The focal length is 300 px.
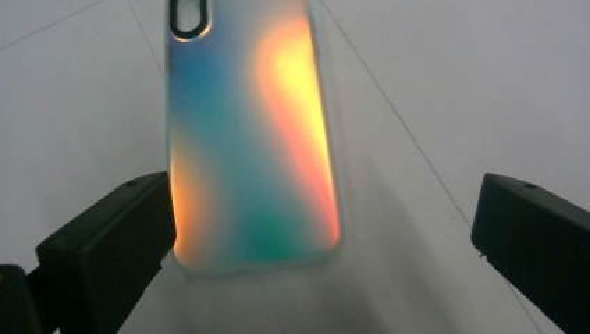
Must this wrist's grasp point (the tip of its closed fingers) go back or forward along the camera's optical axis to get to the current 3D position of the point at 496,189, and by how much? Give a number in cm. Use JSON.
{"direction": "back", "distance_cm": 3.3}

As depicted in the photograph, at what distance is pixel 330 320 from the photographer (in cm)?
12.8

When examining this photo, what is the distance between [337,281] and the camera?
130mm

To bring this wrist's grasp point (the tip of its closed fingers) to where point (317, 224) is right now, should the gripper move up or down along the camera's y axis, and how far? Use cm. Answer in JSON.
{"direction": "down", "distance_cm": 2.0}

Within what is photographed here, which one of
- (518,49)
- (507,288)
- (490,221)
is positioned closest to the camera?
(490,221)

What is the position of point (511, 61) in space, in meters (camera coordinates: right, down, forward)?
(0.105, -0.051, 0.146)

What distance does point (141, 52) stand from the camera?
16.0cm

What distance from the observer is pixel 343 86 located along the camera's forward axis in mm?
149

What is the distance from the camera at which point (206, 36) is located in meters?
0.16

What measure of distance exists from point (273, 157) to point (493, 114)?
105 mm

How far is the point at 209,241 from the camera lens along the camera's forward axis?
0.14m

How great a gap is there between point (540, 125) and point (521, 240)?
9.5cm

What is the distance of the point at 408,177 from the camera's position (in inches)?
5.41

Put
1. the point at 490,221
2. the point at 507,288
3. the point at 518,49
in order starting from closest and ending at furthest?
1. the point at 490,221
2. the point at 507,288
3. the point at 518,49

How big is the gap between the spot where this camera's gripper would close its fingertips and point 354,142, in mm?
40

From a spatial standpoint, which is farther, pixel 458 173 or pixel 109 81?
pixel 109 81

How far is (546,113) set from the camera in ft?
0.46

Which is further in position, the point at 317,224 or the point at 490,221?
the point at 317,224

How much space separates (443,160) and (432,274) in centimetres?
5.1

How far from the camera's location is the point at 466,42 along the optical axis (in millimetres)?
150

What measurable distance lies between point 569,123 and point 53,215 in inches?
9.73

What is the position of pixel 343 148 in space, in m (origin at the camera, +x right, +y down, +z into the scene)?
(0.023, -0.009, 0.142)

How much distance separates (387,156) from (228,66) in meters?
0.09

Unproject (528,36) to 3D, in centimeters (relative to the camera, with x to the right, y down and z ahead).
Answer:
(11.5, -6.4, 14.8)

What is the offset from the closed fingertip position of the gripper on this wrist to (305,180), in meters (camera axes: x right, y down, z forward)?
(-0.004, 0.000, 0.028)

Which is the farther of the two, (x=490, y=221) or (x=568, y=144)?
(x=568, y=144)

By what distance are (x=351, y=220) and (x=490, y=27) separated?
4.72 inches
